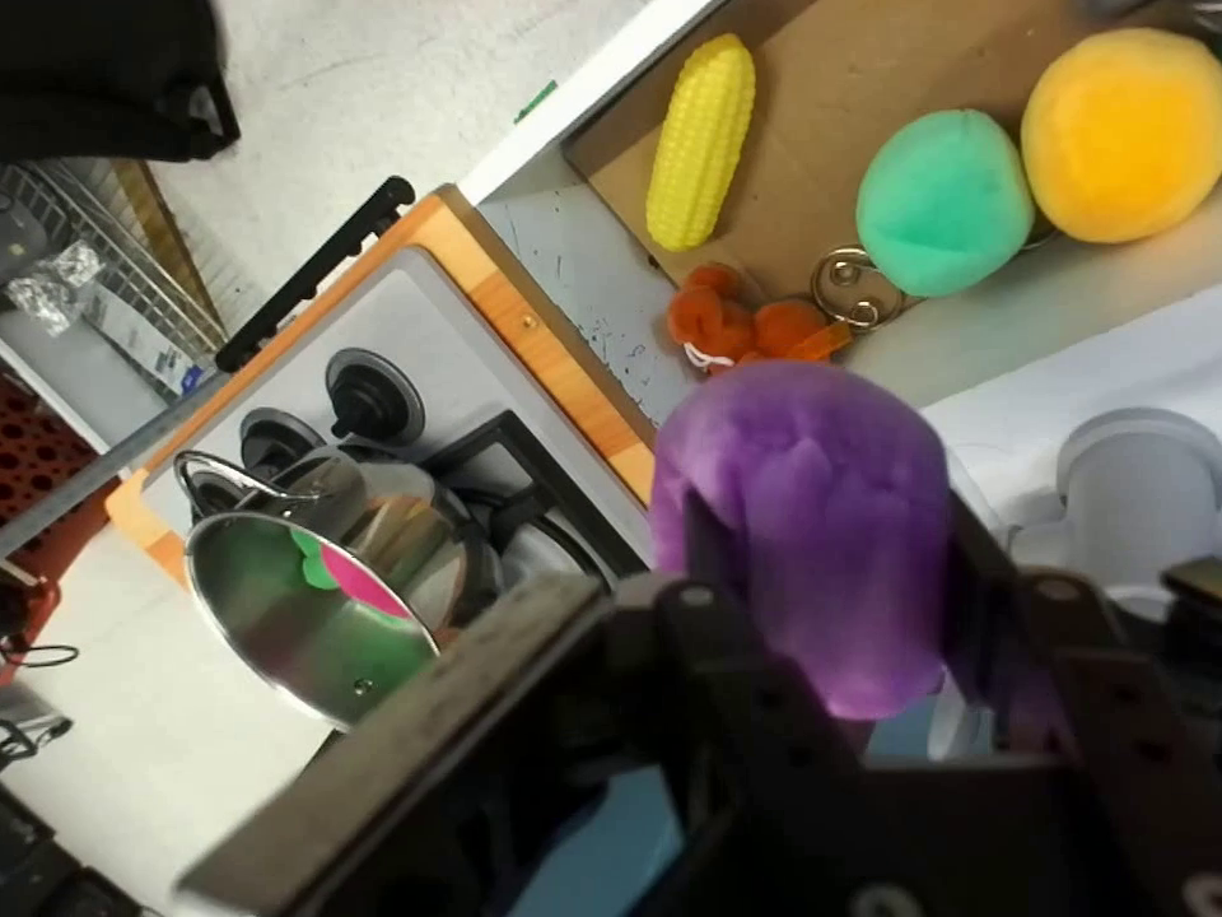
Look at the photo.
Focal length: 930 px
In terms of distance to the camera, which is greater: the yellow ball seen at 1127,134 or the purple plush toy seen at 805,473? yellow ball
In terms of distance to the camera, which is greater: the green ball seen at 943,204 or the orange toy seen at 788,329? orange toy
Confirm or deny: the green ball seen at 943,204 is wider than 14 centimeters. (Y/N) N
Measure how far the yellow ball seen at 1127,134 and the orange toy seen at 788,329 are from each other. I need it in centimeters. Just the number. 16.0
